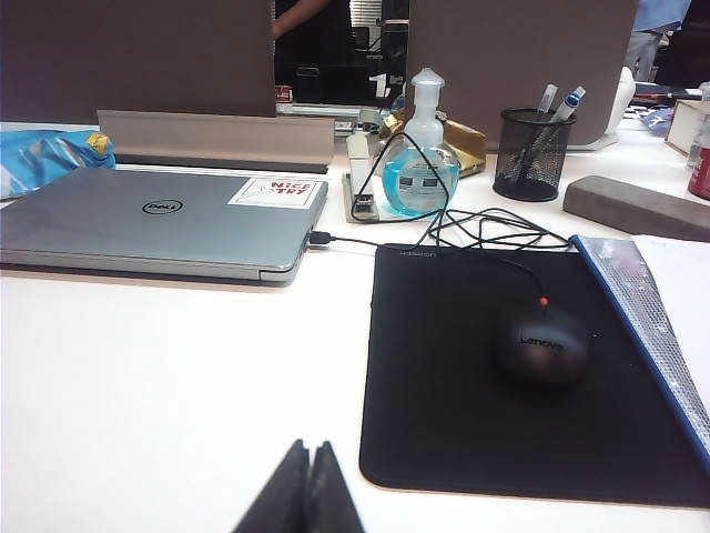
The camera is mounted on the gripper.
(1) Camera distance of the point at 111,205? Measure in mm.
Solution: 543 mm
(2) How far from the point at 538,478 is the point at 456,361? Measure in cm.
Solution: 9.9 cm
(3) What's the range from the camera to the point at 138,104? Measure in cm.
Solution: 82.5 cm
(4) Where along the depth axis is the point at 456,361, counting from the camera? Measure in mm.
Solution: 358 mm
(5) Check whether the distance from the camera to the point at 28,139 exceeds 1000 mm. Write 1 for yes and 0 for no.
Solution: 0
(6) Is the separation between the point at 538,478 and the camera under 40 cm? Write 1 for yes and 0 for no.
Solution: 1
